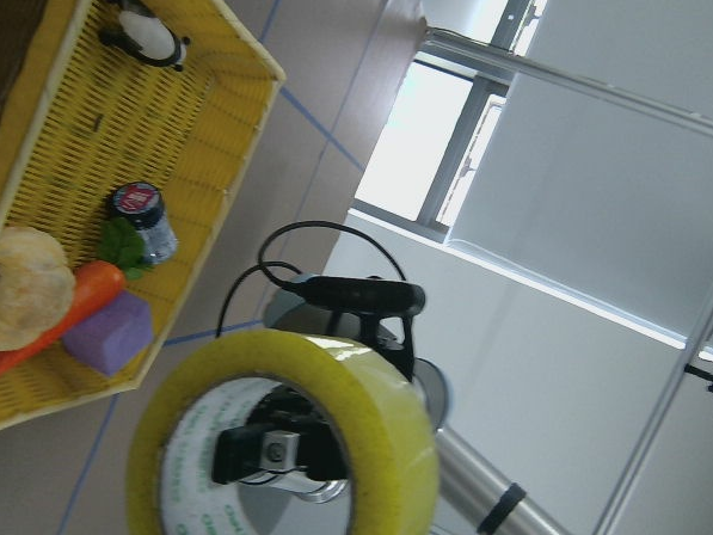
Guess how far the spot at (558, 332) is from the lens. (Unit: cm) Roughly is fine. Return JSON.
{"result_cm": 250}
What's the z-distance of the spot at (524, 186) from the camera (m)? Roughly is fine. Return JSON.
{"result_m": 2.63}
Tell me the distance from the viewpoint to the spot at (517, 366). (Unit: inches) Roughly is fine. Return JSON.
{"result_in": 100}
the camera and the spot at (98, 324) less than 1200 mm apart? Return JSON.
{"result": true}
